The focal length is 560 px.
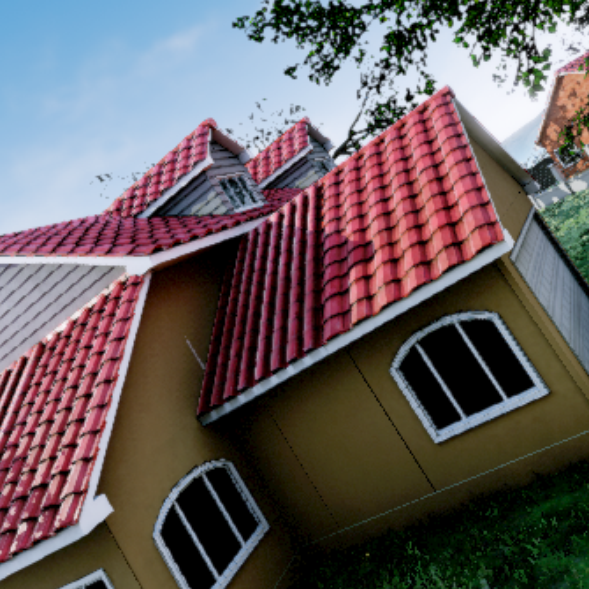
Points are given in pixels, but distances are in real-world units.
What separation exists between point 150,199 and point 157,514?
329 inches

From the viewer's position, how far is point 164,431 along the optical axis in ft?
33.1

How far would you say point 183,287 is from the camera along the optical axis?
39.1 ft

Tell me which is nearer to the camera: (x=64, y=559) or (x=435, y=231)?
(x=435, y=231)

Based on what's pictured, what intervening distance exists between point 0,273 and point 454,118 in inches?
405

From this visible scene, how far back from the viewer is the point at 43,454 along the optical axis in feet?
32.0

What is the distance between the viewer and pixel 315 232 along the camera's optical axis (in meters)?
10.9

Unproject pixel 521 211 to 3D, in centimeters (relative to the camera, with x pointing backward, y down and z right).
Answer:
(-1118, -173, 470)

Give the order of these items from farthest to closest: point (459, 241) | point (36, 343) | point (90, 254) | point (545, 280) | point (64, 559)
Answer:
1. point (36, 343)
2. point (90, 254)
3. point (545, 280)
4. point (64, 559)
5. point (459, 241)

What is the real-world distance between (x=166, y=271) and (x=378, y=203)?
15.3 ft

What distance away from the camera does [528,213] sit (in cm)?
1172

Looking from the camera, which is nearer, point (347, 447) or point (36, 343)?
point (347, 447)

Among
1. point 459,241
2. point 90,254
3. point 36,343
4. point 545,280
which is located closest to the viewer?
point 459,241

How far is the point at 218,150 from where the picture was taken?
15284 mm

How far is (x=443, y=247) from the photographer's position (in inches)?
314

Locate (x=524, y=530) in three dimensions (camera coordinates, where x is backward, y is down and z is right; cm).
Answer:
(-790, 303, 308)

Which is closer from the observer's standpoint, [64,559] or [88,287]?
[64,559]

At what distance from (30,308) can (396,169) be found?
847cm

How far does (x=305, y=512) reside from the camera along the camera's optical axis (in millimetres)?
10901

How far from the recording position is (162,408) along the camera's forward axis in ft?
33.6

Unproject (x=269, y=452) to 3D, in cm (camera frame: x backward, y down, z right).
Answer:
(-1088, 273, -39)

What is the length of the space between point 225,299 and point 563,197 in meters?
29.1

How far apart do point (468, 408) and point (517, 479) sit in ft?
4.01
